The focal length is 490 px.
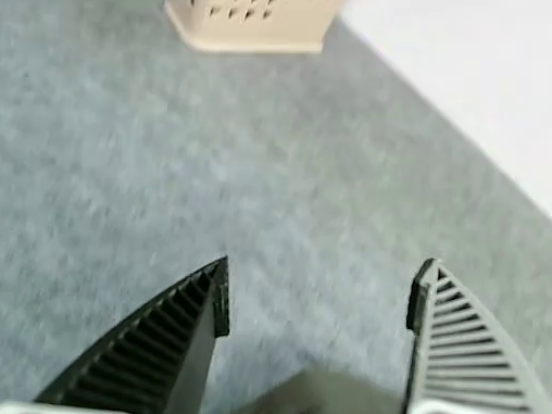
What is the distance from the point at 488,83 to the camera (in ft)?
1.46

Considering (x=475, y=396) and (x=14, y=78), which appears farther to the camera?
(x=14, y=78)

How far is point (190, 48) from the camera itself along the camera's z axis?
1.277 ft

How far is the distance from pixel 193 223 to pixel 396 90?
284mm

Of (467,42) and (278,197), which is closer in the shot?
(278,197)

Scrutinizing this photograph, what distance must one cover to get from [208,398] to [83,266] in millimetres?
86

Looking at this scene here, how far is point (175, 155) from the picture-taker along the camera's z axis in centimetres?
30.6

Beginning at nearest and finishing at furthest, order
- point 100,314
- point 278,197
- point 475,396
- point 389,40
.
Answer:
1. point 475,396
2. point 100,314
3. point 278,197
4. point 389,40

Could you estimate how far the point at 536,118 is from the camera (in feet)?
1.40

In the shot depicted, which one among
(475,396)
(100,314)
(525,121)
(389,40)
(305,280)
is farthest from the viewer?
(389,40)

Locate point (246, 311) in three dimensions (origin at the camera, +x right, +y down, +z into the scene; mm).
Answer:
(-16, 54, 255)

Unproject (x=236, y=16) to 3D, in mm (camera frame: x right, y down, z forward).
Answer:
(-31, -150, 385)

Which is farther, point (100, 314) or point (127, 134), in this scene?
point (127, 134)

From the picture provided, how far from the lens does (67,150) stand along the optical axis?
276mm

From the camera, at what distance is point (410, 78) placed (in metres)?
0.49

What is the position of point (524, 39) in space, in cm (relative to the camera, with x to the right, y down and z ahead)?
(20.5, -13.8, 41.4)

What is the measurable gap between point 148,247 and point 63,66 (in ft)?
0.49

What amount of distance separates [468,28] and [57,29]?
0.34 meters

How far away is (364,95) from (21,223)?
0.32m

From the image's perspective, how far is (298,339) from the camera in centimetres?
25.7

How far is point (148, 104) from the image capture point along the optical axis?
1.074ft

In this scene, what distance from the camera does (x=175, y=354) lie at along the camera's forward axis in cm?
9.7

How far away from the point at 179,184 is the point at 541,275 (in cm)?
27.6
